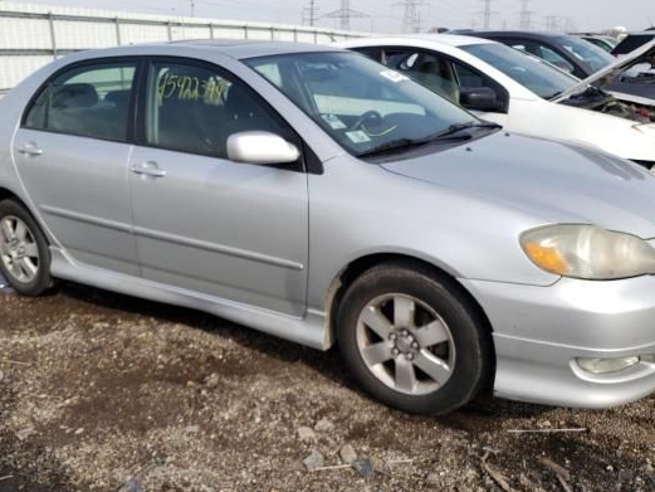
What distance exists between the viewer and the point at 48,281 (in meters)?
4.42

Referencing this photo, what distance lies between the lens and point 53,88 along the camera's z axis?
422cm

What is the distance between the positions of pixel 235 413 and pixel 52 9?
19980mm

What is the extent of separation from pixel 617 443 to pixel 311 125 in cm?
192

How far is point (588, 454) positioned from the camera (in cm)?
278

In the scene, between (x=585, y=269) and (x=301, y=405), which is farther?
(x=301, y=405)

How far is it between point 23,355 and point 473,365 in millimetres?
2508

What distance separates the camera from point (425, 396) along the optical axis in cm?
298

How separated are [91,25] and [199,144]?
2008 cm

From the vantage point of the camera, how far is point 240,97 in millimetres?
3394

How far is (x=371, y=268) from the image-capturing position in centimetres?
299

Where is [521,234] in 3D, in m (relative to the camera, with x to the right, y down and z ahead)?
(0.75, -0.04, 2.65)

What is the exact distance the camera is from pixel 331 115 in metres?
3.36

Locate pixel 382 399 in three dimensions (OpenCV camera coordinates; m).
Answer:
(0.25, 0.70, 3.12)

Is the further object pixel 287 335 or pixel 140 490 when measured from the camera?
pixel 287 335

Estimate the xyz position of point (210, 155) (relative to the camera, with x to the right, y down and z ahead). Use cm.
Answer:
(-59, -46, 342)

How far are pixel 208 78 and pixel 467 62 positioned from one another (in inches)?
123

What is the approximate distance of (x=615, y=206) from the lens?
2.88m

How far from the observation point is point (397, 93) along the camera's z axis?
3935 millimetres

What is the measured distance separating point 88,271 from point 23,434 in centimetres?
130
